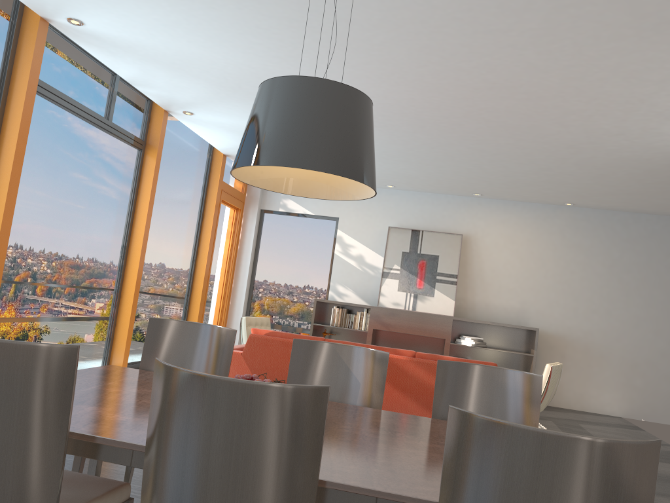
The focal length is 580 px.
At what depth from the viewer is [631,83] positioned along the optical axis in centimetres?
452

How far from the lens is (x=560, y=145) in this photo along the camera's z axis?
20.6 ft

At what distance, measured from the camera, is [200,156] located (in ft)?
27.9

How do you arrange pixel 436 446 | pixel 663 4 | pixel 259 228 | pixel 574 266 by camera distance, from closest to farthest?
pixel 436 446, pixel 663 4, pixel 574 266, pixel 259 228

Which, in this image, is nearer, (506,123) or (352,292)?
(506,123)

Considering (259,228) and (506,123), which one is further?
(259,228)

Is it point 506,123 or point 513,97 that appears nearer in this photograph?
point 513,97

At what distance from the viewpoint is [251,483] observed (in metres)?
1.37

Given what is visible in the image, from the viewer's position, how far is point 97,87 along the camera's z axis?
232 inches

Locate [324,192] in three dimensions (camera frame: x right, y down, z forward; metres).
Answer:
(-0.05, -0.23, 2.51)

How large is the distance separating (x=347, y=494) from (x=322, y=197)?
51.7 inches

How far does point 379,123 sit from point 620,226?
495 cm

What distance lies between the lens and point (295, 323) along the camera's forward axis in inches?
389

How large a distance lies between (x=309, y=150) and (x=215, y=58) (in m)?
3.56

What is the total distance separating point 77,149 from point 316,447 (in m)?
5.15

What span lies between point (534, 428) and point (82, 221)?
5.60 meters

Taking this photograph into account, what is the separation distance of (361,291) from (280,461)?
831 centimetres

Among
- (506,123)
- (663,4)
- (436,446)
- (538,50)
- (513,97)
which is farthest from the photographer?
(506,123)

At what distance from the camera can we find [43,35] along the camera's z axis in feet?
15.7

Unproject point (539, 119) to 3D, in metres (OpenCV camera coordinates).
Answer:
(1.96, -1.22, 5.57)

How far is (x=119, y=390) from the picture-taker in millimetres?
2302

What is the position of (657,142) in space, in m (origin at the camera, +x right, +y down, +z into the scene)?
(3.20, -1.03, 5.77)

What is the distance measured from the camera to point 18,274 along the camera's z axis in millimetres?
5105
